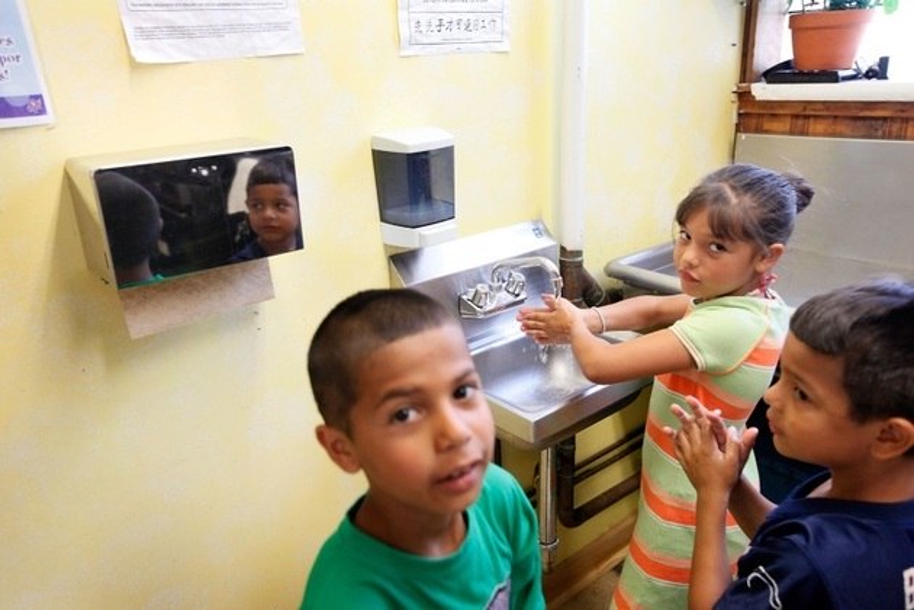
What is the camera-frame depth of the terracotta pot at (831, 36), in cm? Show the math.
Opposite edges: (788, 19), (872, 19)
True span across the view ≈ 22.0 cm
Span in pixels = 872 − 788 = 84 px
Focal length ≈ 680 px
Distance = focal length × true span / span in pixels = 680 × 22.0 / 84 = 178.1 cm
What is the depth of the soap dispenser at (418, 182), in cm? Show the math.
Opposite edges: (413, 128), (413, 248)
True span across the view ≈ 22.9 cm
Span in pixels = 248 − 128 = 120 px
Distance = focal length × true span / span in pixels = 680 × 22.9 / 120 = 129.8 cm
